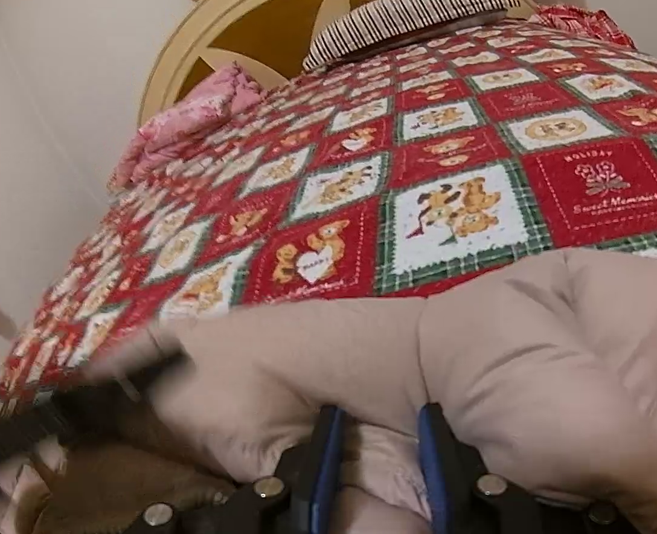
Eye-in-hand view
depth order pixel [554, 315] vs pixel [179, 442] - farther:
pixel [179, 442]
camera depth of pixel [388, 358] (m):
0.12
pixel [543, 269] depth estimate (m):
0.11
